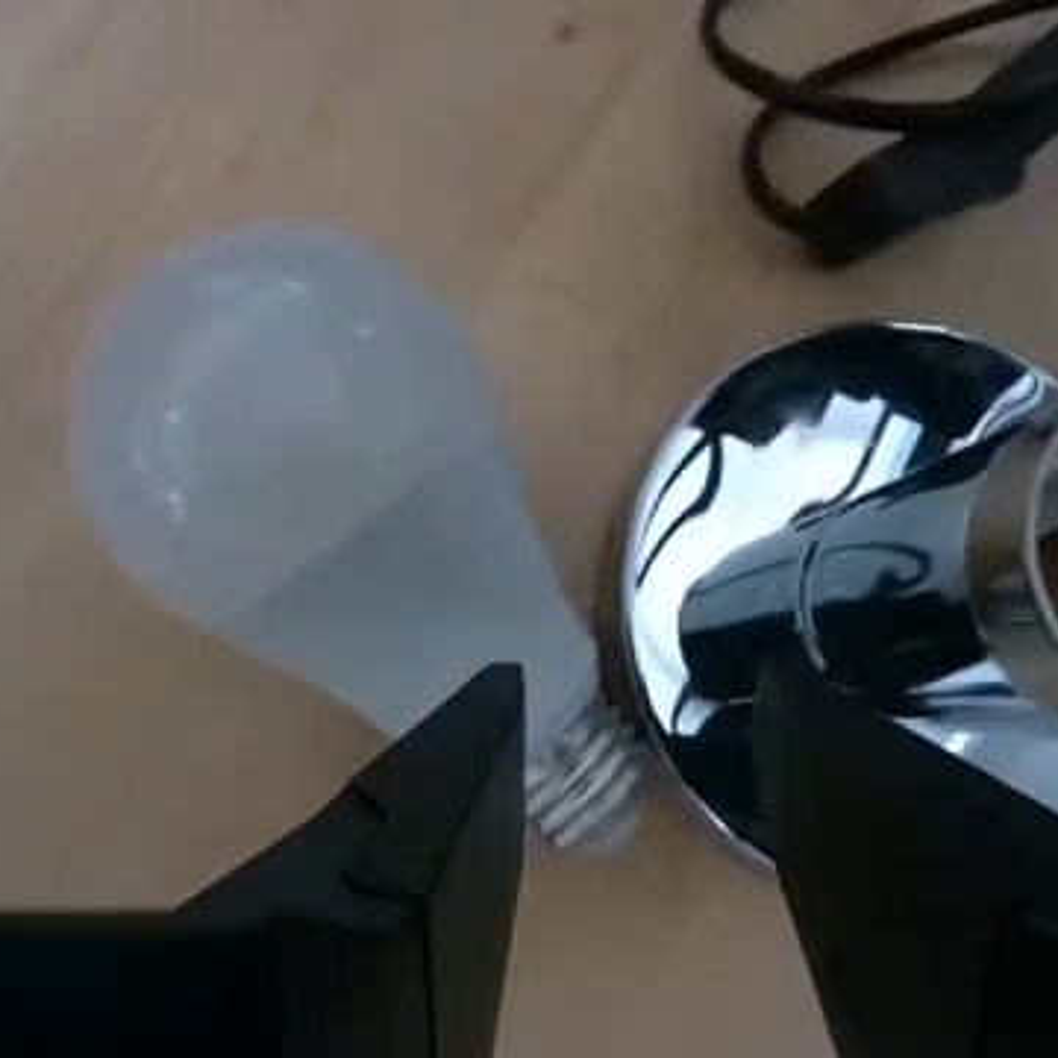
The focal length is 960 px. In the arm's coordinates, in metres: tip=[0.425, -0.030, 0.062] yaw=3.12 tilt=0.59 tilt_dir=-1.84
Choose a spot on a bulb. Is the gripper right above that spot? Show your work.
Bulb: at (301, 498)
Where the gripper would land: (576, 717)
Gap right in the picture ≈ -0.040 m
Gap up in the picture ≈ 0.027 m
Picture right, in the arm's axes = (cos(yaw), sin(yaw)) = (cos(3.12), sin(3.12)) = (-1.000, 0.022)
Picture up, in the arm's axes = (-sin(yaw), cos(yaw)) = (-0.022, -1.000)
Move = gap right × picture right + gap up × picture up = -0.040 × (-1.000, 0.022) + 0.027 × (-0.022, -1.000) = (0.039, -0.028) m
Target = tip + move = (0.425, -0.030) + (0.039, -0.028) = (0.464, -0.058) m
Distance to move = √(0.039² + (-0.028)²) = 0.048 m
Lined up (within 0.02 m)? 0.048 ≥ 0.02, so no
